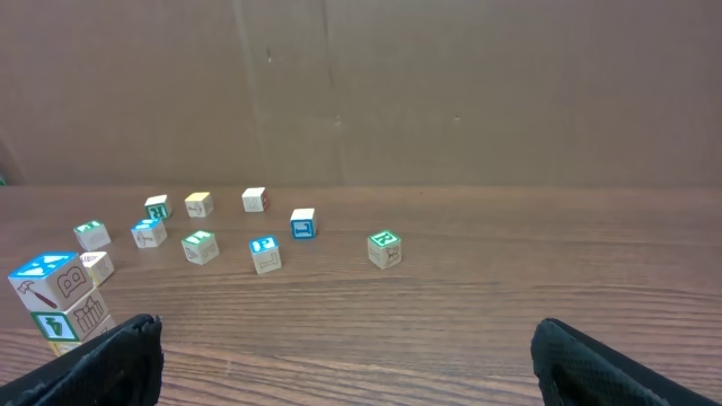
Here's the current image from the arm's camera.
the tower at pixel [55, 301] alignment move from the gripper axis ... Left: 22.5 cm, then down: 10.8 cm
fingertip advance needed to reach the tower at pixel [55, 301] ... 14.0 cm
